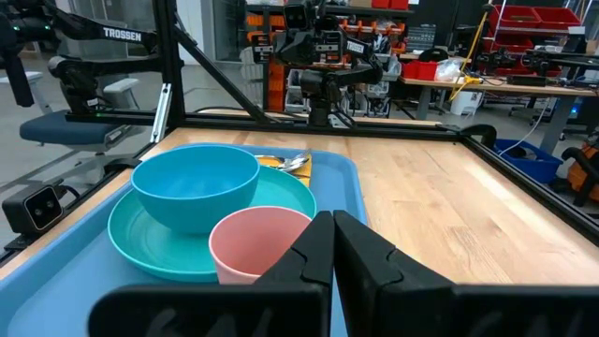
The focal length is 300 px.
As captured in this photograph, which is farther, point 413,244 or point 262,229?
point 413,244

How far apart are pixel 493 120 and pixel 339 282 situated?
4672mm

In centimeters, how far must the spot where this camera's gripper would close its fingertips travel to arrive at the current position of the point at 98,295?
29.1

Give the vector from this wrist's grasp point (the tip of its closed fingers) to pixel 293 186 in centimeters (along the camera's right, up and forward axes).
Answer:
(-2.2, -0.5, 34.7)

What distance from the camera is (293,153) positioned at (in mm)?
599

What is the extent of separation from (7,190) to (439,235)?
2629 mm

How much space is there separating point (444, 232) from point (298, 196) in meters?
0.208

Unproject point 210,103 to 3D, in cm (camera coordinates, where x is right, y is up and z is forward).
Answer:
(-111.7, 82.8, 371.1)

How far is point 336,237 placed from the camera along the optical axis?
0.087 m

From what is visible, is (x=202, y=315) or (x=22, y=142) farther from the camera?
(x=22, y=142)

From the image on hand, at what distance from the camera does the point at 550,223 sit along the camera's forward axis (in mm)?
449

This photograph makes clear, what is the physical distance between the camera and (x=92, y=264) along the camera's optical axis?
324 millimetres

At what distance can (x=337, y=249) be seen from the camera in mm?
87

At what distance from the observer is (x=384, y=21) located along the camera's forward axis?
2.098 metres

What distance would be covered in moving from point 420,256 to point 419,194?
16.8 centimetres

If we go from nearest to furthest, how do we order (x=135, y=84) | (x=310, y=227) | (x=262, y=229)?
(x=310, y=227), (x=262, y=229), (x=135, y=84)

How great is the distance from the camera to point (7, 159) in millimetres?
2357

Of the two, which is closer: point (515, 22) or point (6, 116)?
point (6, 116)

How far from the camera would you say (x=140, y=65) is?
0.705m

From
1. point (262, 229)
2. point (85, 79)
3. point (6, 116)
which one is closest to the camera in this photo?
point (262, 229)

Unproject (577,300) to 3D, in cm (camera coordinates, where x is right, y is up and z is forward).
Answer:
(3.2, -1.5, 3.5)

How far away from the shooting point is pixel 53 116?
6.182ft

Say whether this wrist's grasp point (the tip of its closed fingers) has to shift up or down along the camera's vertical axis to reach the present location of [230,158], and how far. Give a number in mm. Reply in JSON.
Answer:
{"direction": "up", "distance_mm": 36}

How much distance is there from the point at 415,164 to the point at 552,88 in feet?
7.826

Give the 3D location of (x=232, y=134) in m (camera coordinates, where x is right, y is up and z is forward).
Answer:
(-0.167, 0.089, 0.736)

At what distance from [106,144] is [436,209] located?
6.909 feet

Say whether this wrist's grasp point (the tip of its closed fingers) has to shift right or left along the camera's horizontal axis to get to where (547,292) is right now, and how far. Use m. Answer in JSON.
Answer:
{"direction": "right", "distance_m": 0.018}
